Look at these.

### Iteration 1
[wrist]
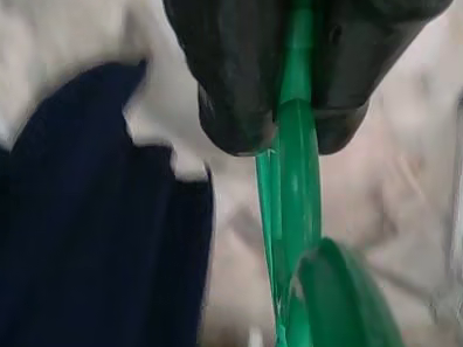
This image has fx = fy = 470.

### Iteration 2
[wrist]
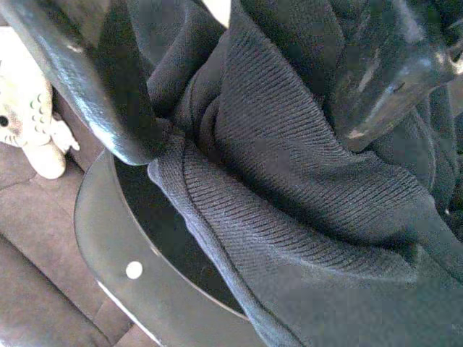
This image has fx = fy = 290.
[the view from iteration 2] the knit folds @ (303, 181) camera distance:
3.7 inches
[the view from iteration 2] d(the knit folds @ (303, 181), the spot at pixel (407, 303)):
2.0 inches
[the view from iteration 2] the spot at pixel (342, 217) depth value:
3.6 inches
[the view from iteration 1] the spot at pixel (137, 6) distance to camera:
28.9 inches
